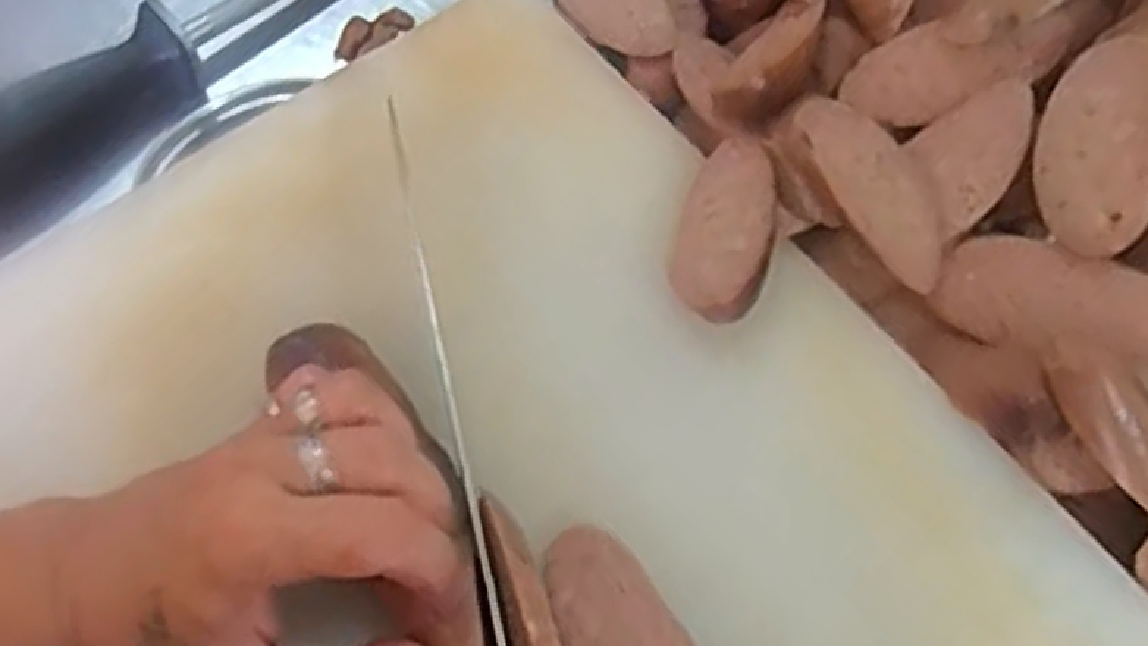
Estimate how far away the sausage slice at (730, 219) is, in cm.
42.9
